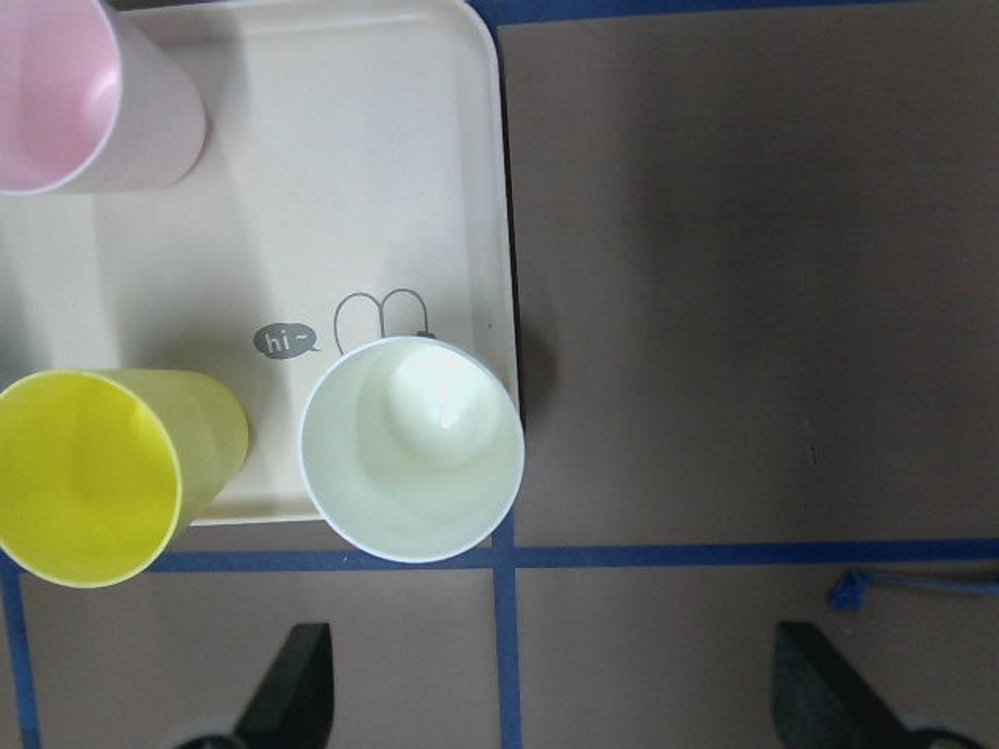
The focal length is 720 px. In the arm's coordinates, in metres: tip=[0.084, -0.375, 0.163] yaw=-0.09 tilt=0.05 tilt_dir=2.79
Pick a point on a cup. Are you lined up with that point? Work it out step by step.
Cup: pixel (116, 453)
Where the gripper would land: (552, 465)
Gap right in the image ≈ -0.186 m
Gap up in the image ≈ 0.014 m
Image right, in the arm's axes = (cos(yaw), sin(yaw)) = (cos(-0.09), sin(-0.09)) = (0.996, -0.090)
Image up, in the arm's axes = (-sin(yaw), cos(yaw)) = (0.090, 0.996)
Move = gap right * image right + gap up * image up = -0.186 * (0.996, -0.090) + 0.014 * (0.090, 0.996) = (-0.184, 0.031) m
Goal = tip + move = (0.084, -0.375) + (-0.184, 0.031) = (-0.100, -0.344) m
Length of the move = sqrt((-0.184)^2 + 0.031^2) = 0.187 m
Lined up (within 0.02 m)? 0.187 >= 0.02, so no
